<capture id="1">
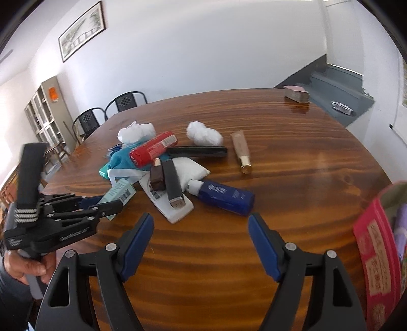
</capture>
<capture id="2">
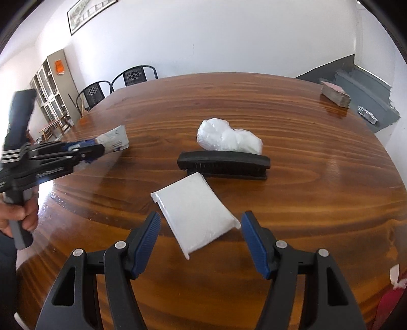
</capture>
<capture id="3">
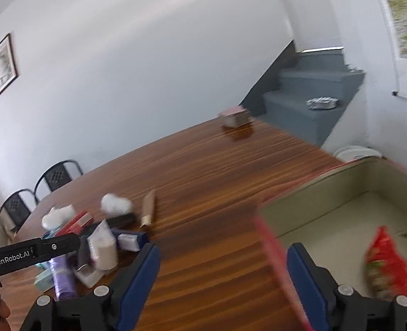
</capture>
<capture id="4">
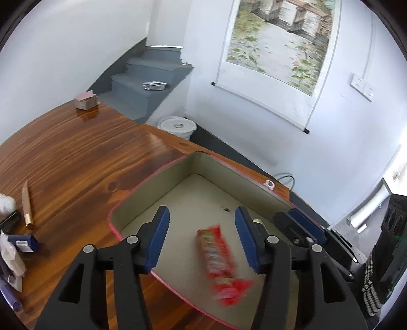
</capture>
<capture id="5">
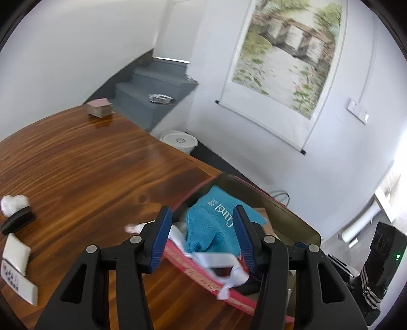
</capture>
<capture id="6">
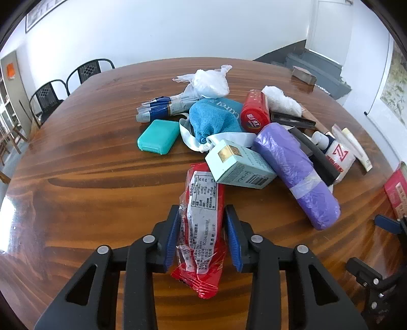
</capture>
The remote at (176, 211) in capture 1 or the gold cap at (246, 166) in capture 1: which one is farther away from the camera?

The gold cap.

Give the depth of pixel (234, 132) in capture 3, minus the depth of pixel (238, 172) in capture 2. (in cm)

46.0 centimeters.

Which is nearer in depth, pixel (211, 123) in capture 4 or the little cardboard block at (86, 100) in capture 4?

The little cardboard block at (86, 100) in capture 4.

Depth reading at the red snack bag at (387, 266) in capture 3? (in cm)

Around 11.7 centimeters.

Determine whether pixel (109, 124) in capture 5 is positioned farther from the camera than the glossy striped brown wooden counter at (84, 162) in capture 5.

Yes.

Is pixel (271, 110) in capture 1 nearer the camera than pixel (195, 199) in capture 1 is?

No.

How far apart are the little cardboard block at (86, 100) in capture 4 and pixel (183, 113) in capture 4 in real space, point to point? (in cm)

Around 114.4 centimeters.

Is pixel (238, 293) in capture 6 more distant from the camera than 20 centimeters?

No.

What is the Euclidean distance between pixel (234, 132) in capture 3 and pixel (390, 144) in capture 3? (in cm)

Around 108.7 centimeters.

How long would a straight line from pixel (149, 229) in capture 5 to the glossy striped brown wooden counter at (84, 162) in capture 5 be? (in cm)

Around 32.2 centimeters.

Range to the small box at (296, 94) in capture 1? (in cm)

Around 43.5 centimeters.

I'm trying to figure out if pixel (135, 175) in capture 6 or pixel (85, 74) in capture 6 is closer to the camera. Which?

Pixel (135, 175) in capture 6.

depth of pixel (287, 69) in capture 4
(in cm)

Around 69.4 centimeters.

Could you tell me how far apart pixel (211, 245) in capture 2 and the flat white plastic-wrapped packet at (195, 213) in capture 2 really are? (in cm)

Around 3.2 centimeters.

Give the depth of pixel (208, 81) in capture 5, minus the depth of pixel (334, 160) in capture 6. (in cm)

106.3 centimeters.

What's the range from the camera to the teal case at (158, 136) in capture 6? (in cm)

Around 17.3 centimeters.

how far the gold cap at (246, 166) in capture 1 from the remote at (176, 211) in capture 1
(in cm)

Around 12.0 centimeters.

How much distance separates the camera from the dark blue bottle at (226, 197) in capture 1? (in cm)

Around 18.1 centimeters.

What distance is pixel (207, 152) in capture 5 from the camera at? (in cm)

Around 146.1 centimeters.

